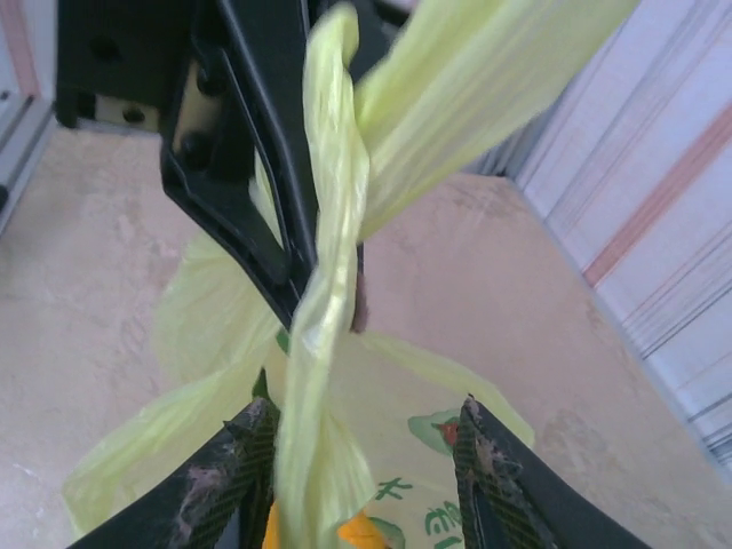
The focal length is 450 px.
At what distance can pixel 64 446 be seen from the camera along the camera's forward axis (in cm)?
32.9

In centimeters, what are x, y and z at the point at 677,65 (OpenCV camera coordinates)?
(39.8, -26.1, 56.6)

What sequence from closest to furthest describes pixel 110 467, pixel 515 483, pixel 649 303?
pixel 515 483 → pixel 110 467 → pixel 649 303

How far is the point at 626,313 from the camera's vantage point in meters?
0.620

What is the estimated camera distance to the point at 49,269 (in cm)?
43.3

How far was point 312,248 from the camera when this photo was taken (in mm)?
84

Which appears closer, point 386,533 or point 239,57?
point 239,57

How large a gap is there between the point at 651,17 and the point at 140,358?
750mm

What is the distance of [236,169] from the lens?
0.407ft

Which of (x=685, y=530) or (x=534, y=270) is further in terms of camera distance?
(x=534, y=270)

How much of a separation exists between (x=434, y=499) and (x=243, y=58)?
1.195 feet

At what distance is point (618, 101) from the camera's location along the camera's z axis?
648mm

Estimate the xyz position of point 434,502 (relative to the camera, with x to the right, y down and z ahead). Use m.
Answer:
(0.057, 0.186, 0.361)

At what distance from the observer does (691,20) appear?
0.554 metres

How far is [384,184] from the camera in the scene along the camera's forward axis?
0.080m

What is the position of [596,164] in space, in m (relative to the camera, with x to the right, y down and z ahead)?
(0.355, -0.164, 0.681)

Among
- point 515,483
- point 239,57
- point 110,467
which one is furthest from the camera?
point 110,467

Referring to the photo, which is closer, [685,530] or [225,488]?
[225,488]

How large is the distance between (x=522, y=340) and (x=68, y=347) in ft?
1.528

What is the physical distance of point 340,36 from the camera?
3.30 inches

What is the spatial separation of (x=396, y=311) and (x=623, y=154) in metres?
0.412

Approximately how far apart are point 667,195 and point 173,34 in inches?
25.08

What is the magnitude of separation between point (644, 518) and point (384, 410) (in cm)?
25.6
